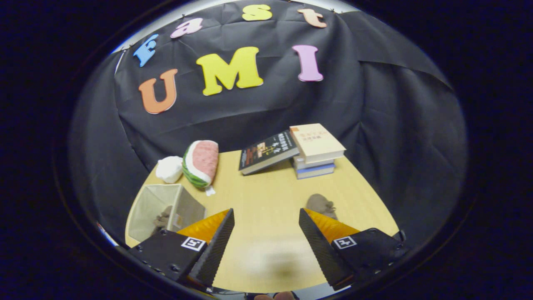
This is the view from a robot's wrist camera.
the dark-covered book at x=269, y=151 longest visible dimension - 10.3 in
the dark-covered book at x=269, y=151 z distance from camera - 22.2 in
the storage box at x=191, y=213/the watermelon slice at x=200, y=157 farther from lens - the watermelon slice
